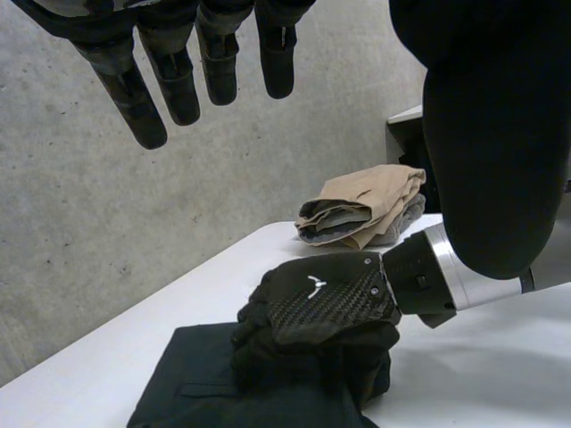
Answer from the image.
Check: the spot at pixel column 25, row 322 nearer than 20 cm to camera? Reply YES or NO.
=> NO
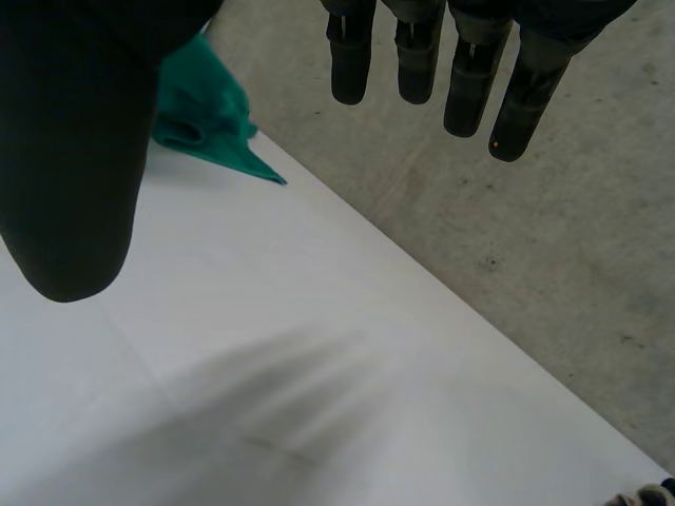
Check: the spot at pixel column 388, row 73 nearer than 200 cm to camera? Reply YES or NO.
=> YES
